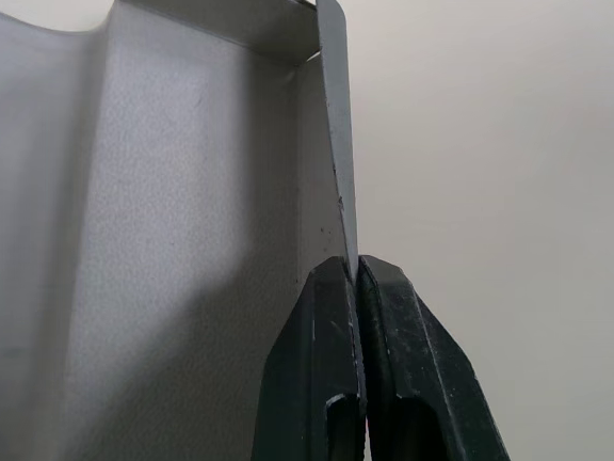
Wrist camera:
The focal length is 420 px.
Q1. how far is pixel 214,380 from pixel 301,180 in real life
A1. Around 56 mm, point to point.

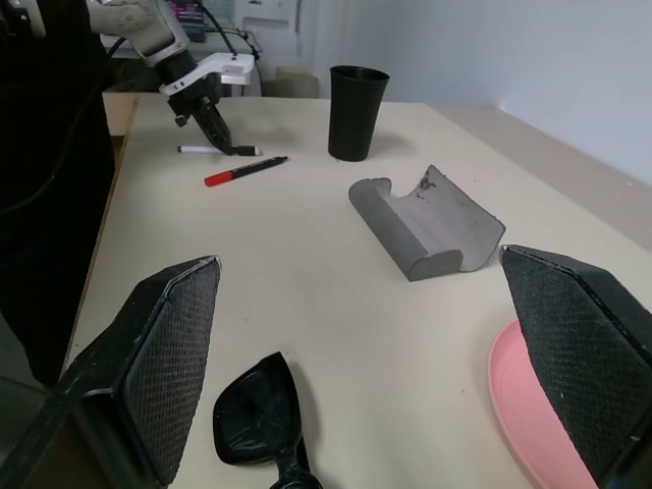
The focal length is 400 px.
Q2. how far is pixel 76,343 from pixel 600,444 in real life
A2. Around 297 mm, point to point.

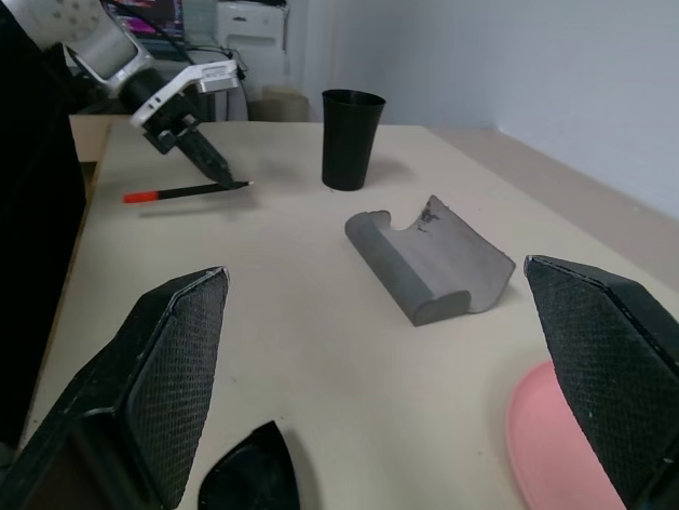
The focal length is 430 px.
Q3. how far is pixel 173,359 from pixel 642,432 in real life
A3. Around 74 mm, point to point.

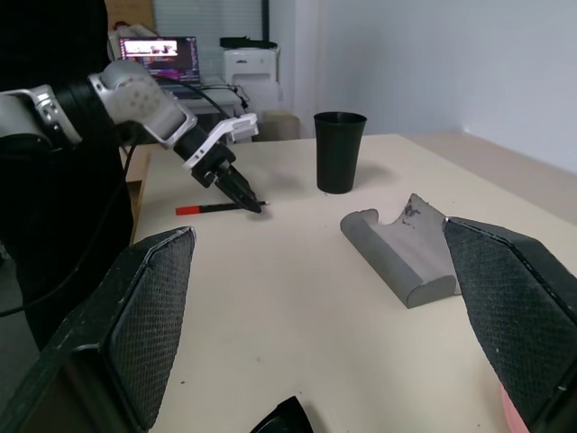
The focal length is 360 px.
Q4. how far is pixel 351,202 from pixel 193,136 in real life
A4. Around 247 mm, point to point.

